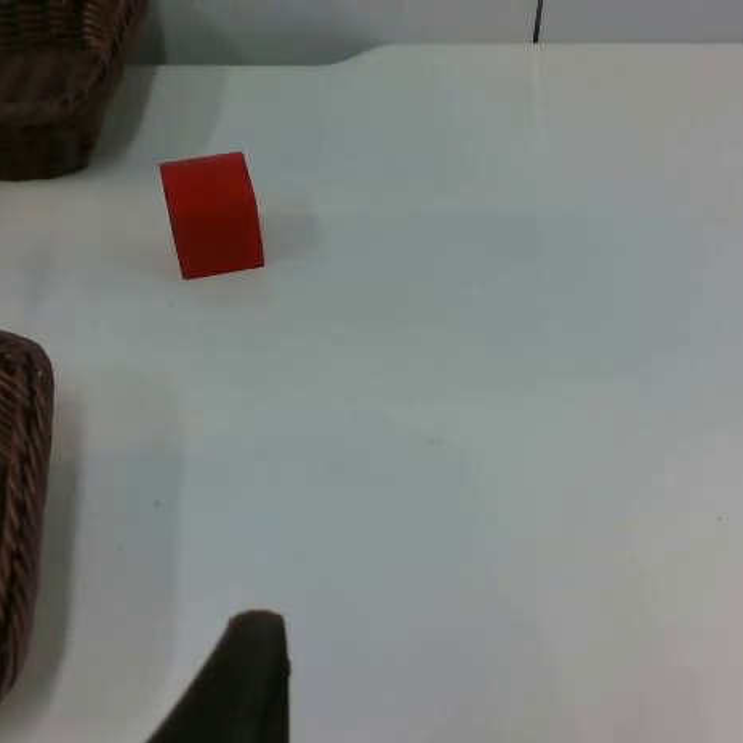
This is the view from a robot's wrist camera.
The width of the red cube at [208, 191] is 1.9 in.
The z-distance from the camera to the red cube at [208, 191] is 21.1 in.
